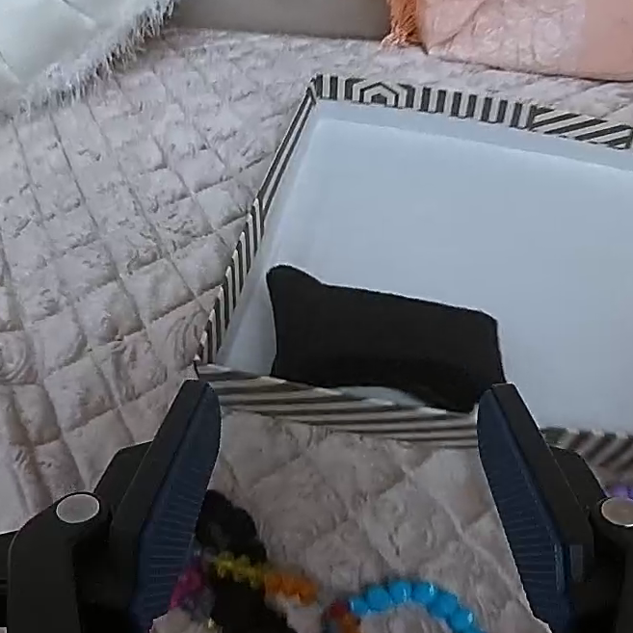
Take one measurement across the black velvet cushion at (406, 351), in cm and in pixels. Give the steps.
Real size ≈ 10.2 cm
Edges: (275, 321), (503, 373)
Apparent size = sqrt((503 - 275)^2 + (373 - 321)^2) = 234 px
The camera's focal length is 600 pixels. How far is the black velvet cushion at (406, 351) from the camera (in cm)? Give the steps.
Depth = focal length * real size / apparent size = 600 * 10.2 / 234 = 26.2 cm
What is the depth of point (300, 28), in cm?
53.8
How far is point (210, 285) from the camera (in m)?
0.313
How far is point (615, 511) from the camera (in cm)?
7.4
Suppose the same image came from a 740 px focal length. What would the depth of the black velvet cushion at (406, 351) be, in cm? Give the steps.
Depth = focal length * real size / apparent size = 740 * 10.2 / 234 = 32.3 cm
